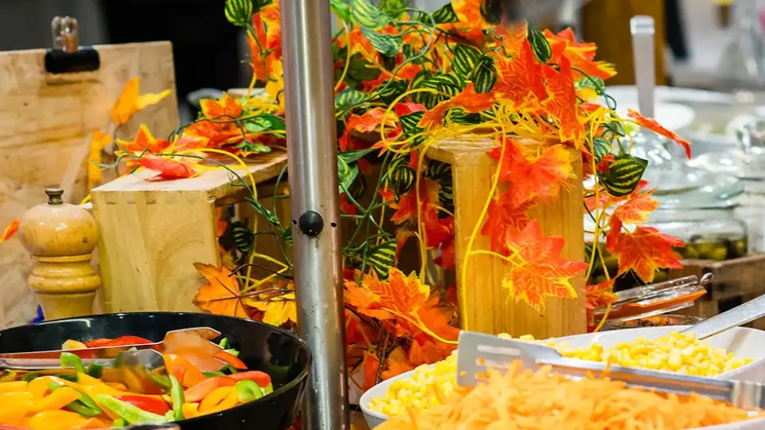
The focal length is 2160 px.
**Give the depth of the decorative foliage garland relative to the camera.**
About 6.9 ft.

